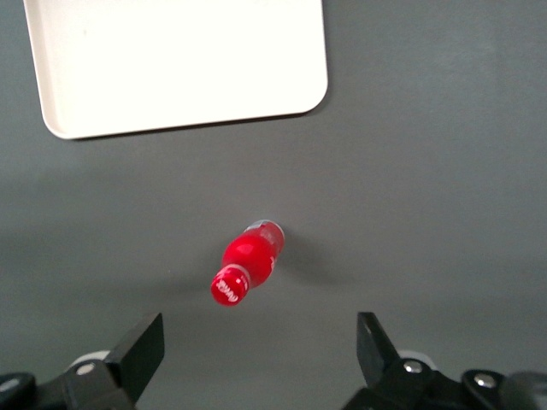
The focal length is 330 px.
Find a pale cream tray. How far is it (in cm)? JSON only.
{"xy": [124, 66], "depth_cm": 42.6}
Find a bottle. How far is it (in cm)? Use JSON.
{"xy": [249, 256], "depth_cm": 30.0}
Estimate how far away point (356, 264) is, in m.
0.43
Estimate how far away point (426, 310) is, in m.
0.42
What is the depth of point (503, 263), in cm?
40.9
